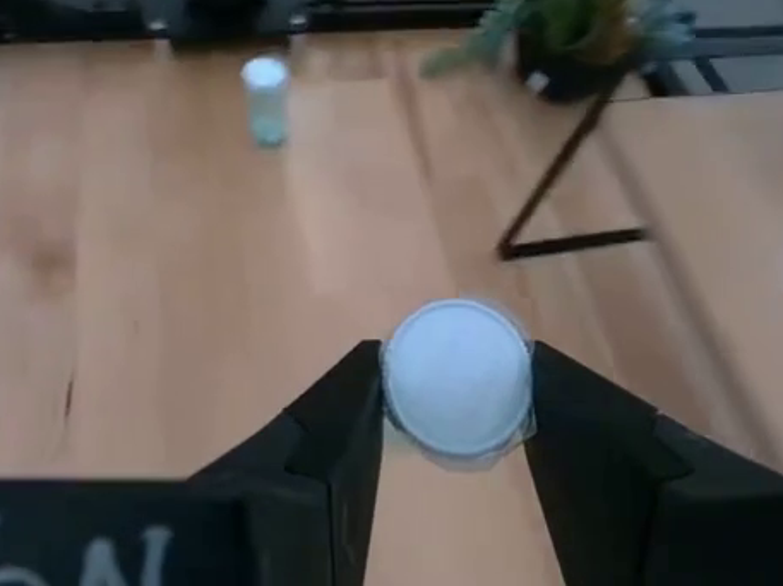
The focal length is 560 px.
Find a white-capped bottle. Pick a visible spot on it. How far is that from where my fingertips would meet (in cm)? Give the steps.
Where the fingertips would meet: at (446, 366), depth ≈ 10.9 cm
White-capped bottle: at (456, 377), depth ≈ 9.1 cm
Forward = object depth - fingertip depth = 9.1 - 10.9 = -1.8 cm
Right of the fingertips ≈ 0.0 cm
Down from the fingertips ≈ -0.1 cm
Total distance = √(forward² + right² + down²) = √((-1.8)² + 0.0² + (-0.1)²) = 1.8 cm
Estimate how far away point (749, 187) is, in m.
0.256
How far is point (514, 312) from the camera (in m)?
0.375
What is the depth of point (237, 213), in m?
0.380
